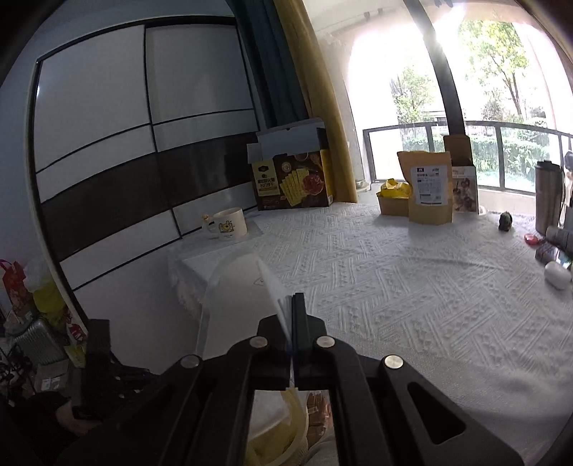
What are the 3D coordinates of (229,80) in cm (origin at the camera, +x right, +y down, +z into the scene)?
(-30.5, -79.5, 85.7)

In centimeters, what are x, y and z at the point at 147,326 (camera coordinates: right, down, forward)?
(-61.9, 37.7, 75.5)

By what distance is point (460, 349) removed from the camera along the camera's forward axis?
6.22 inches

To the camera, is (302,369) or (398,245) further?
(398,245)

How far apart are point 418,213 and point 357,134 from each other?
81.37 inches

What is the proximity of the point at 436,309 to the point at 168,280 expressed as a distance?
91.7 centimetres

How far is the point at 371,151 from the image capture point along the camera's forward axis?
7.533 feet

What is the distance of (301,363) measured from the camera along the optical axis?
0.073 meters

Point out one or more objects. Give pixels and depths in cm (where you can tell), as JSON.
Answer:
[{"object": "table", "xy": [411, 280], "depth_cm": 30.1}, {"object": "mug", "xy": [227, 224], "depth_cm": 65.4}, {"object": "brown pouch", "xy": [429, 186], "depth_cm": 44.4}, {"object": "dark cracker box", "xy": [291, 183], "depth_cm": 84.1}, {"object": "steel tumbler", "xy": [547, 195]}]

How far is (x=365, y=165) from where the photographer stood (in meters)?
2.352

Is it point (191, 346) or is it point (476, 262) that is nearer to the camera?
point (476, 262)

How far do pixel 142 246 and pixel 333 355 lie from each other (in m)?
0.886

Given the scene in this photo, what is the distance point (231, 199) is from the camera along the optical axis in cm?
99.3

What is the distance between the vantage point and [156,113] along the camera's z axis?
2.201ft

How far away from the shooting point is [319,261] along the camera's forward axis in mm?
433

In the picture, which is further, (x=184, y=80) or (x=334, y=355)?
(x=184, y=80)

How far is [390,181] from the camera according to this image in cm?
62.2

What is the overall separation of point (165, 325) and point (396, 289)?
933 mm
